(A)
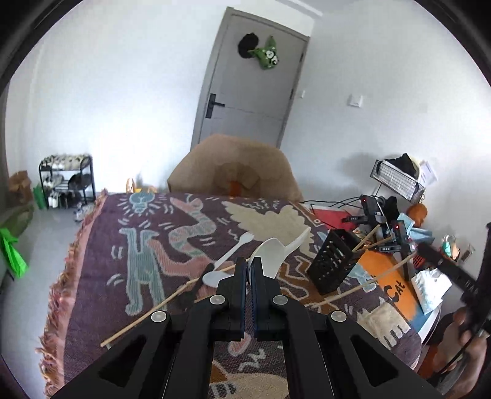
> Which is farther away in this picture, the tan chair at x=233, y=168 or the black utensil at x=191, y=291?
The tan chair
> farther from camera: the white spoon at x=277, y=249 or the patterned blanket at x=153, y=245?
The patterned blanket
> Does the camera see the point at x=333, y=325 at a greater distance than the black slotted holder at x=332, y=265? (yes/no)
No
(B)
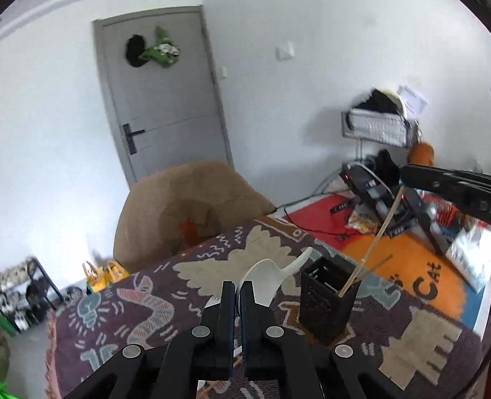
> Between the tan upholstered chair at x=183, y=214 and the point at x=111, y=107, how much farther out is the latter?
0.529 m
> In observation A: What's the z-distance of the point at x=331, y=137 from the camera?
1.173 m
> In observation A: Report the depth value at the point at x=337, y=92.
1.057 m
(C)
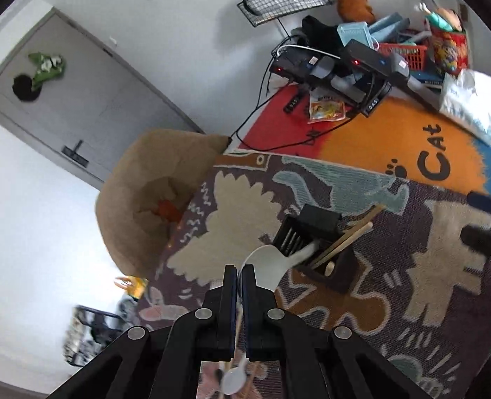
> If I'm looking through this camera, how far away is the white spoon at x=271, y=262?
0.151 m
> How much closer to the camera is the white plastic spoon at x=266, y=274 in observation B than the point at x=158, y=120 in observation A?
1.223 m
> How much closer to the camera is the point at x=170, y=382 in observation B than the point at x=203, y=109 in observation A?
1.398 m
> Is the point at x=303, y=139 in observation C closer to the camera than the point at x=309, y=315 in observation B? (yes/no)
No
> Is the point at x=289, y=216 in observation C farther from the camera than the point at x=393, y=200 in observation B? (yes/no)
No
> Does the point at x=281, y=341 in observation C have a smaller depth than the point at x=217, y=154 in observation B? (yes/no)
Yes
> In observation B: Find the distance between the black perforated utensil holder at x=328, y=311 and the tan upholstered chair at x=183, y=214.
0.592 m
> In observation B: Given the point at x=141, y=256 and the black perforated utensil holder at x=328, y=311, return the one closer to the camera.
The black perforated utensil holder at x=328, y=311
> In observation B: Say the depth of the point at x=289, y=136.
1.197 m
